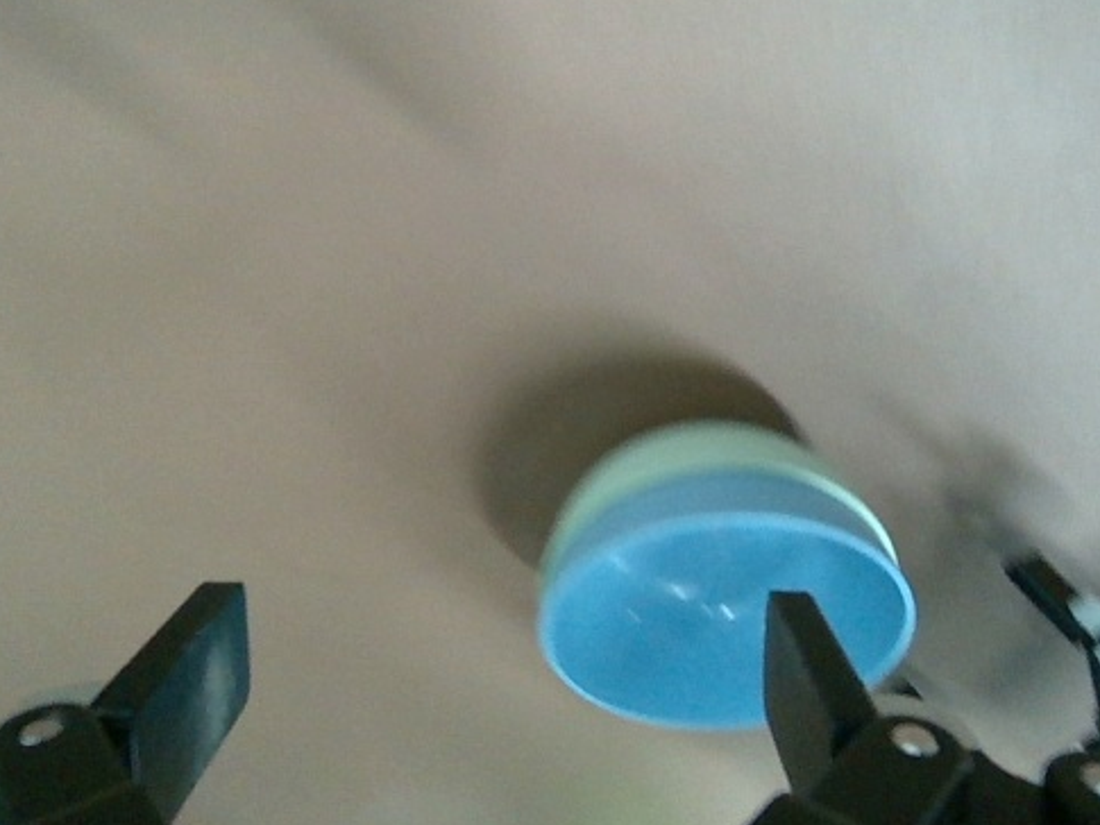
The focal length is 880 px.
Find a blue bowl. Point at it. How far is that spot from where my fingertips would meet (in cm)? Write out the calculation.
Where the fingertips would meet: pixel (507, 636), depth ≈ 16.4 cm
Blue bowl: pixel (699, 520), depth ≈ 26.8 cm
Ahead = object depth − fingertip depth = 26.8 − 16.4 = 10.4 cm
Right of the fingertips ≈ 5.2 cm
Down from the fingertips ≈ 0.4 cm
Total distance = √(ahead² + right² + down²) = √(10.4² + 5.2² + 0.4²) = 11.6 cm
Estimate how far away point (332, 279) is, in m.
0.321
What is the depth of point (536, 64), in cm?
28.2
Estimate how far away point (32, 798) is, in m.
0.090
